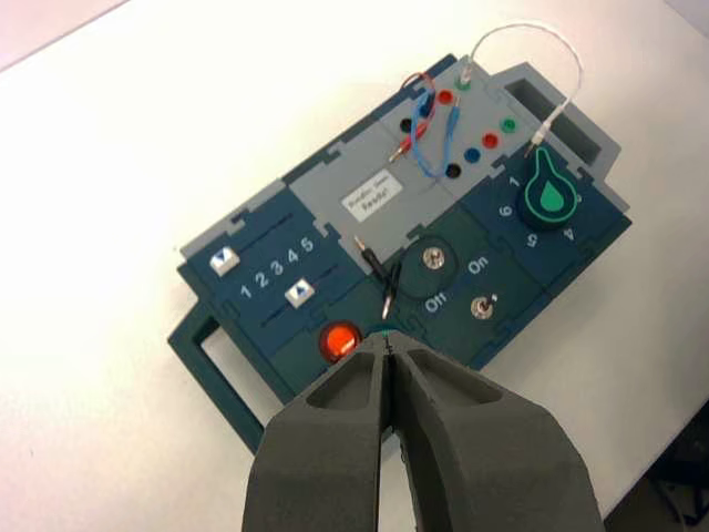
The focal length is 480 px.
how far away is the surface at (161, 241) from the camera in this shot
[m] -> 0.462 m, roughly.
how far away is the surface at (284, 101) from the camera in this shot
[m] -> 0.512 m, roughly.
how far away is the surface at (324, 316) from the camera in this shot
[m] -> 0.366 m, roughly.
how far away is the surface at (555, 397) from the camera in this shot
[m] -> 0.442 m, roughly.
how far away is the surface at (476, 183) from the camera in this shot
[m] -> 0.405 m, roughly.
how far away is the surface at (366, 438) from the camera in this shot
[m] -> 0.077 m, roughly.
